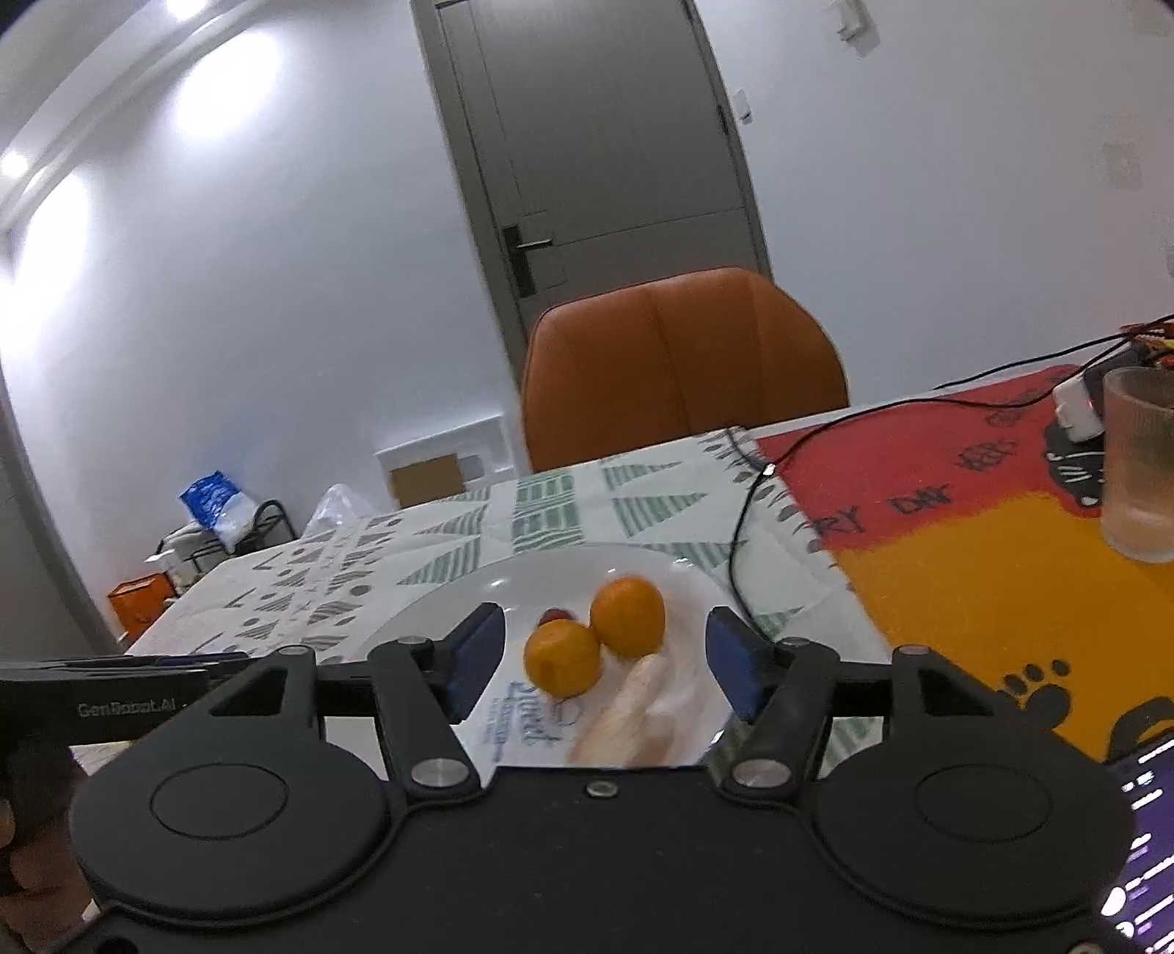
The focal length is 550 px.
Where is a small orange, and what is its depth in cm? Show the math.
Pixel: (629, 607)
Edges: (627, 577), (627, 657)
Apparent span = 657 - 577 = 80 px
True span: about 3.9 cm
Depth = focal length * true span / apparent span = 550 * 3.9 / 80 = 26.8 cm
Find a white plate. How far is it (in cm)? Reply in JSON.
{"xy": [515, 723], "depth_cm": 24.8}
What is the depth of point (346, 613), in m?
0.39
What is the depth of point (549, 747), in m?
0.23
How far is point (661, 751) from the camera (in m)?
0.18
